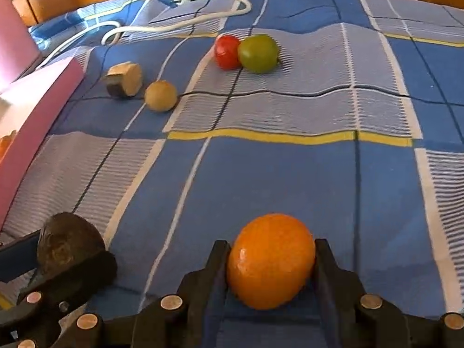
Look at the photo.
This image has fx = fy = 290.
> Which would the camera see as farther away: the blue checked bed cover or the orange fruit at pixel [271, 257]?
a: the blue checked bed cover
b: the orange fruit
a: the blue checked bed cover
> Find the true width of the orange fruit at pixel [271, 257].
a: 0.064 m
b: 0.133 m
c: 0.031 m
c: 0.031 m
